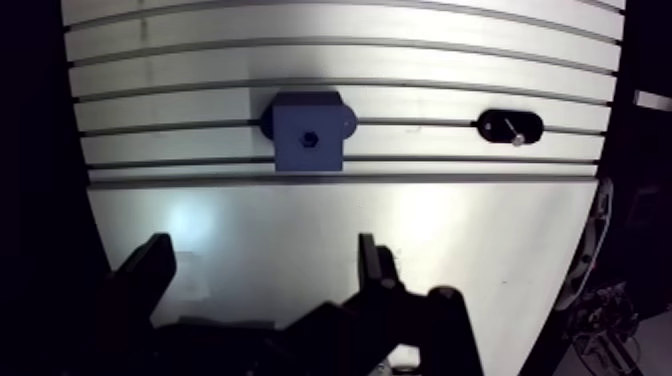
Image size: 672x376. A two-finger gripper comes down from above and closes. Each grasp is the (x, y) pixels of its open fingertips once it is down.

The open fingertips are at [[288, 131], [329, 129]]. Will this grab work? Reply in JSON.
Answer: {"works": false, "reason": "too_narrow"}

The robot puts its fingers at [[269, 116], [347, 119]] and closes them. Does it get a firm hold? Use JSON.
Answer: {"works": true}

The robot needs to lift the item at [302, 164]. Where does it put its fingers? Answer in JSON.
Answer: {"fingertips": [[269, 131], [348, 129]]}

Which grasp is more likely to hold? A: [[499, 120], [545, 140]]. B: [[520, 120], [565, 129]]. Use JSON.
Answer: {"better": "A", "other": "finger_hits_object"}

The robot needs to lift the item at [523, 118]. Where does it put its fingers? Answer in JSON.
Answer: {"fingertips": [[521, 154], [527, 102]]}

